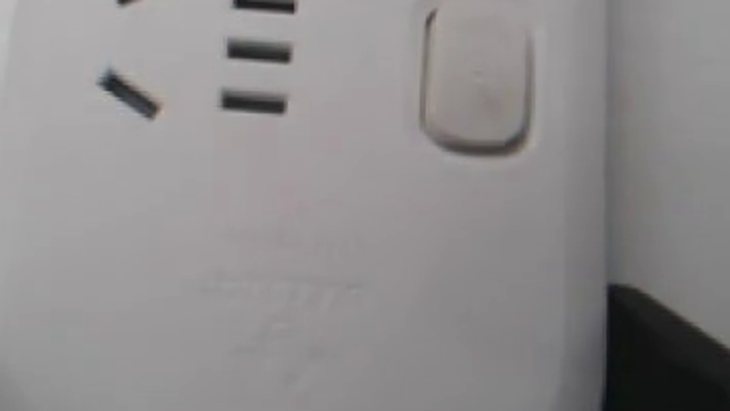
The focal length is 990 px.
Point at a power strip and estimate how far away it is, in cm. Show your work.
Location: (288, 268)
Endpoints: (3, 108), (603, 114)
Apparent size = √((603 − 3)² + (114 − 108)²) = 600 px
Real size ≈ 6.9 cm
Distance = focal length × real size ÷ apparent size = 990 × 6.9 ÷ 600 = 11.4 cm
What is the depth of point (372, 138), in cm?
11.1
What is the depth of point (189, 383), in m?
0.10
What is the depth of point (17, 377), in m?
0.10
